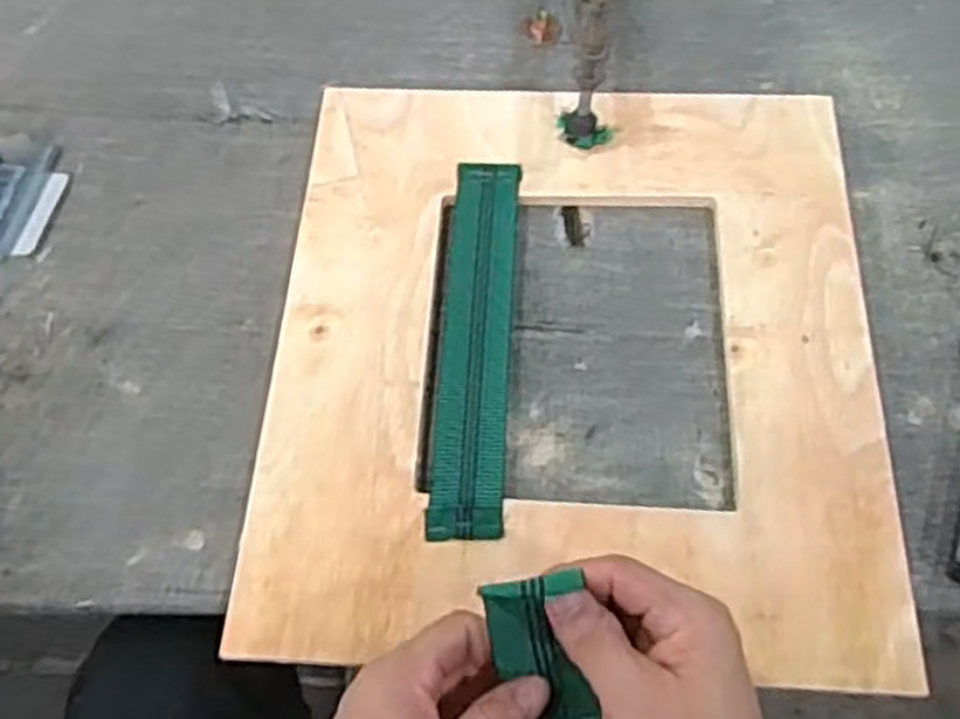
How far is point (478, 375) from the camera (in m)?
0.633
